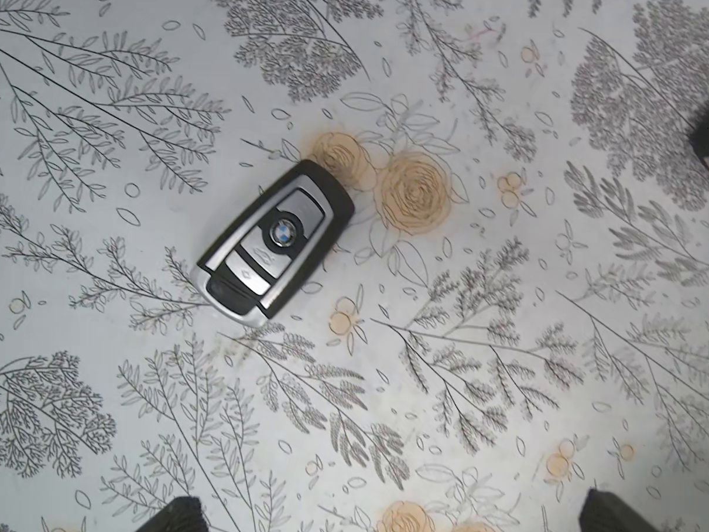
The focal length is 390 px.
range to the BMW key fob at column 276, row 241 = 17.7 centimetres.
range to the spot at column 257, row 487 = 18.9 centimetres.
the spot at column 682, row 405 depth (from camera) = 20.7 centimetres.
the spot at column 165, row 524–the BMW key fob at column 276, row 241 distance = 11.1 centimetres.
